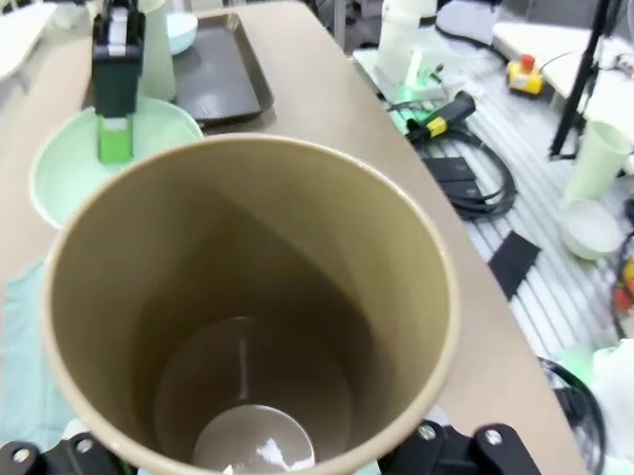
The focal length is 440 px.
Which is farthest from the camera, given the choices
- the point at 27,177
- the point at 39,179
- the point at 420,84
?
the point at 420,84

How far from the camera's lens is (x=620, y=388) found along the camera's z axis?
1.339ft

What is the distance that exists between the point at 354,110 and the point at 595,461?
56.9 centimetres

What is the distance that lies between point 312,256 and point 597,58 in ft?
2.085

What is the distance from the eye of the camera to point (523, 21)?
3231mm

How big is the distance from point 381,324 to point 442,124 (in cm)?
71.8

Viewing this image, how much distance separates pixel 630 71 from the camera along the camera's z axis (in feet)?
3.168

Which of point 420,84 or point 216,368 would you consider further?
point 420,84

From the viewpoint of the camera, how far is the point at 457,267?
0.441 m

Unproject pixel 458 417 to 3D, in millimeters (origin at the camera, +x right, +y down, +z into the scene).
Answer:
(122, 152, 338)

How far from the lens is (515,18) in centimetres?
326.5

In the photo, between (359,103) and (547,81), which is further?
(547,81)

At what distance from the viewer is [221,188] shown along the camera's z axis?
131 mm

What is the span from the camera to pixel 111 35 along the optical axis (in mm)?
211

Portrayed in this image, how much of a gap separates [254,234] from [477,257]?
1.179 ft

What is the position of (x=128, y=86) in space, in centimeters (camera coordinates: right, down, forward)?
(-10.6, -8.8, 22.5)

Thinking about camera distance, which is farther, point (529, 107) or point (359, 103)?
point (529, 107)

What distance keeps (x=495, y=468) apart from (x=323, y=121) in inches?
21.88

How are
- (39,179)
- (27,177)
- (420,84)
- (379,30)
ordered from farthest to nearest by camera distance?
1. (379,30)
2. (420,84)
3. (27,177)
4. (39,179)

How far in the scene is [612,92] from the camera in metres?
0.882

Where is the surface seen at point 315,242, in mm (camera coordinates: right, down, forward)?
(0, 2, 145)

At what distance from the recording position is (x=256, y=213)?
0.141 m
